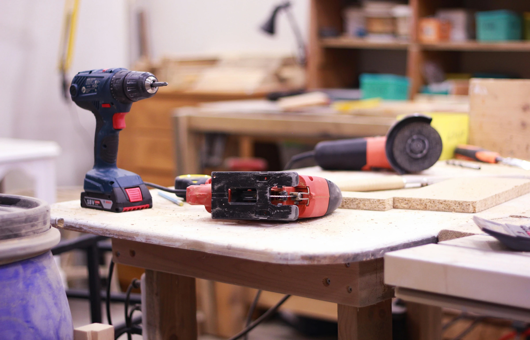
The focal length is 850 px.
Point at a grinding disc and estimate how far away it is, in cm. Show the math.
Pixel: (415, 147)
Edge pixels: (392, 164), (435, 130)
Apparent size = √((435 - 392)² + (164 - 130)²) = 55 px
Physical size ≈ 10.7 cm
Distance from the camera = focal length · physical size / apparent size = 850 · 10.7 / 55 = 165.4 cm
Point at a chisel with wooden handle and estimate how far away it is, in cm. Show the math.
Pixel: (381, 183)
Edge pixels: (333, 182), (440, 179)
Apparent size = √((440 - 333)² + (182 - 179)²) = 107 px
Physical size ≈ 19.6 cm
Distance from the camera = focal length · physical size / apparent size = 850 · 19.6 / 107 = 155.7 cm
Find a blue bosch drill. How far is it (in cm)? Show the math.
Pixel: (109, 126)
Edge pixels: (111, 69), (113, 211)
Apparent size = √((113 - 111)² + (211 - 69)²) = 142 px
Physical size ≈ 24.9 cm
Distance from the camera = focal length · physical size / apparent size = 850 · 24.9 / 142 = 149.0 cm
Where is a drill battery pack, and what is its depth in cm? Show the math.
Pixel: (118, 199)
Edge pixels: (81, 201), (151, 197)
Apparent size = √((151 - 81)² + (201 - 197)²) = 70 px
Physical size ≈ 12.1 cm
Distance from the camera = focal length · physical size / apparent size = 850 · 12.1 / 70 = 146.9 cm
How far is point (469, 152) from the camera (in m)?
1.864
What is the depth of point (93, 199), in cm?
148.3
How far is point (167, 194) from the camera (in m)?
1.557
